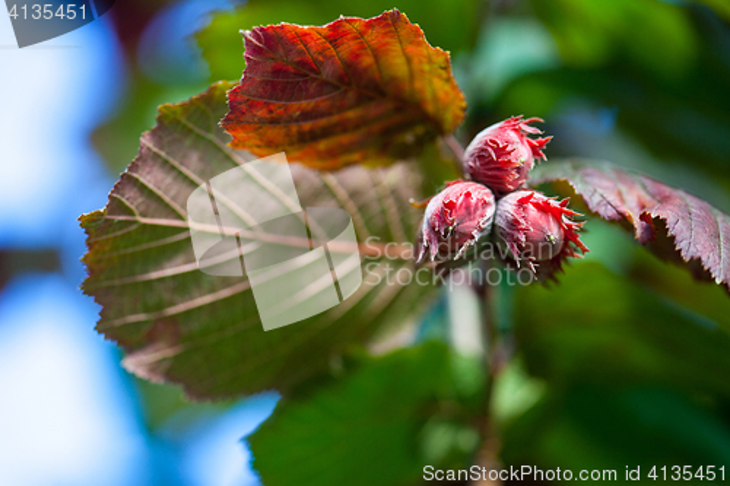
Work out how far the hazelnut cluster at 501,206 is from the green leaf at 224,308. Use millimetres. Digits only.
102
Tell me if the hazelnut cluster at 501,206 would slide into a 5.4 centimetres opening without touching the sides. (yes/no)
yes
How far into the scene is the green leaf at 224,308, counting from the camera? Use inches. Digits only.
10.0
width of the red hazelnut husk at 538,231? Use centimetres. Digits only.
2.4
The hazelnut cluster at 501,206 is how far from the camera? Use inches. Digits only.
8.0
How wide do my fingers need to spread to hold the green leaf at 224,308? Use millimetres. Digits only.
100
